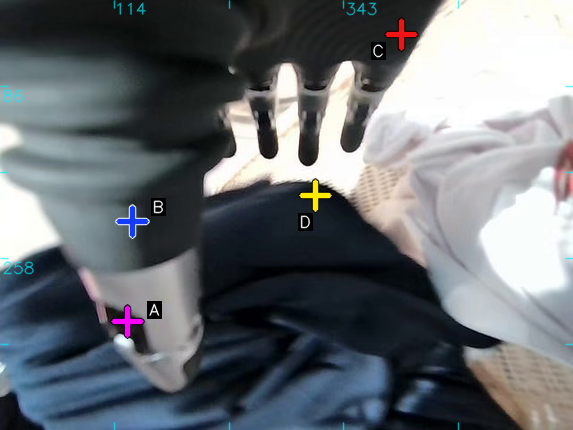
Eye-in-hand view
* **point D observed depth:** 170 mm
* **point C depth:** 68 mm
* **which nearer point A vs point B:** Point B
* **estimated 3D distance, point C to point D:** 106 mm
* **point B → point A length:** 41 mm
